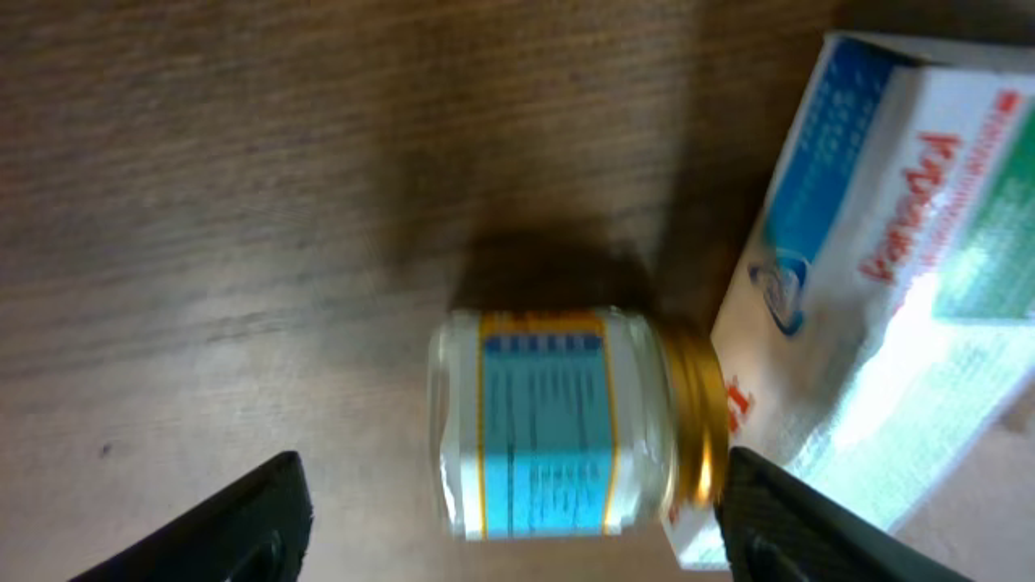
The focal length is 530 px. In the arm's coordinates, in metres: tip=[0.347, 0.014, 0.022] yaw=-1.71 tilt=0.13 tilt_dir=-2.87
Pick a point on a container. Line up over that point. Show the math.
Container: pixel (579, 434)
Spot straight below the gripper: (515, 477)
Error right in the image ≈ 0.010 m
Error up in the image ≈ 0.015 m
Image right, in the arm's axes = (cos(yaw), sin(yaw)) = (cos(-1.71), sin(-1.71)) = (-0.139, -0.990)
Image up, in the arm's axes = (-sin(yaw), cos(yaw)) = (0.990, -0.139)
Move = error right · image right + error up · image up = 0.010 · (-0.139, -0.990) + 0.015 · (0.990, -0.139) = (0.013, -0.012) m
Goal = tip + move = (0.347, 0.014) + (0.013, -0.012) = (0.360, 0.002) m
Length of the move = √(0.013² + (-0.012)²) = 0.018 m
Lined up before the move (within 0.02 m)? 0.018 < 0.02, so yes
